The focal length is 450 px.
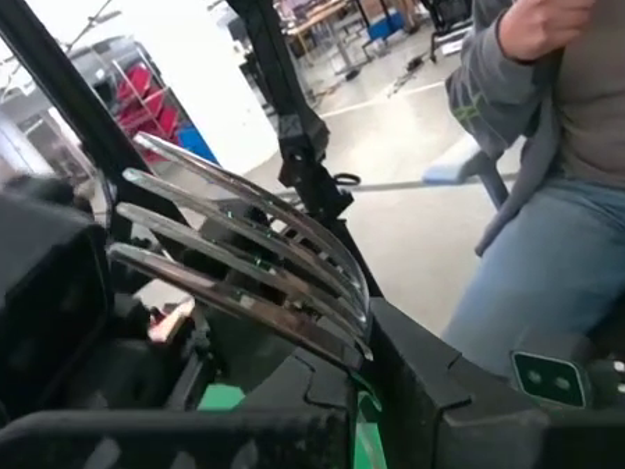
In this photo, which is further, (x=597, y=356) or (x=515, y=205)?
(x=515, y=205)

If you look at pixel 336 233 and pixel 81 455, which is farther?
pixel 336 233

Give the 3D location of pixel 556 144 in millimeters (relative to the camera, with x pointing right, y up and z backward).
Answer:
(368, 137, -670)

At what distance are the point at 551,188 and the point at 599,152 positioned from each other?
0.104 m

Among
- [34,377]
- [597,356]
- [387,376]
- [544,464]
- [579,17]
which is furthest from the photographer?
[579,17]

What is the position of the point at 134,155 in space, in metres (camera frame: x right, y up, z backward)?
(-0.212, 0.094, -0.540)

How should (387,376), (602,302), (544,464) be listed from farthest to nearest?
1. (602,302)
2. (387,376)
3. (544,464)

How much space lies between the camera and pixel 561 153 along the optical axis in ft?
2.249

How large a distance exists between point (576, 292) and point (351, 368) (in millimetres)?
672

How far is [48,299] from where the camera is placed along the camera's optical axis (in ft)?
0.380

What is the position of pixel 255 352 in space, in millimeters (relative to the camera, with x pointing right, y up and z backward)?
(-23, -48, -183)

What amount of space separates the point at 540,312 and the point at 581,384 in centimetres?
36.7

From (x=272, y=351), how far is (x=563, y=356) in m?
0.219

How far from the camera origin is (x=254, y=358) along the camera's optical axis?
183 millimetres

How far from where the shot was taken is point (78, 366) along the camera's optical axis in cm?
12.9

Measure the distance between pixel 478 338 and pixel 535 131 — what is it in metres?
0.326

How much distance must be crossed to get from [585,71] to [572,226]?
0.223m

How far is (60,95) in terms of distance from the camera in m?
0.496

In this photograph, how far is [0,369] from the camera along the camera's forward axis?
106mm

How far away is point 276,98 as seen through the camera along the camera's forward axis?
0.747 meters

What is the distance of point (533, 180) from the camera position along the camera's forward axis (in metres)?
0.723

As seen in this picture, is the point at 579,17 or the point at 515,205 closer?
the point at 579,17

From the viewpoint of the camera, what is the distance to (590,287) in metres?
0.628
